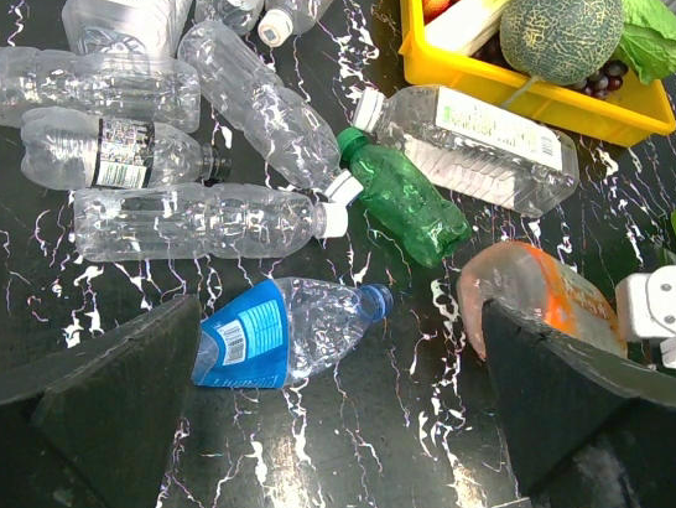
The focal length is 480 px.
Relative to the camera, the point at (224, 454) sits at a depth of 356 mm.
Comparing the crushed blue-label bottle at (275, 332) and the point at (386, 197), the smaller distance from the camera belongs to the crushed blue-label bottle at (275, 332).
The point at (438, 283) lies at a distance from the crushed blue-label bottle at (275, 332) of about 192 mm.
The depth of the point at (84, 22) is 392 mm.
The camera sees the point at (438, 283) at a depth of 472 mm.
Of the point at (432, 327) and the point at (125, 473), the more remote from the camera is the point at (432, 327).
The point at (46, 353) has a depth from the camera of 347 mm.
